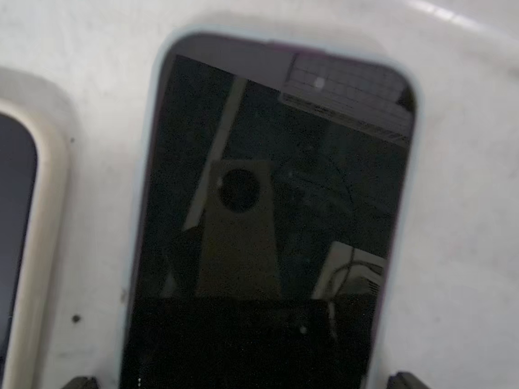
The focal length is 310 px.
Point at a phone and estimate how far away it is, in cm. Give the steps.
Location: (282, 125)
Edge pixels: (135, 260), (382, 288)
Size in pixels = sqrt((382 - 135)^2 + (288 - 260)^2) = 249 px
Actual size: about 7.4 cm
Distance = focal length * actual size / size in pixels = 310 * 7.4 / 249 = 9.2 cm
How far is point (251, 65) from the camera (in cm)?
8.7
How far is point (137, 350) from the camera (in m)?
0.09
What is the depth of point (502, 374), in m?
0.10
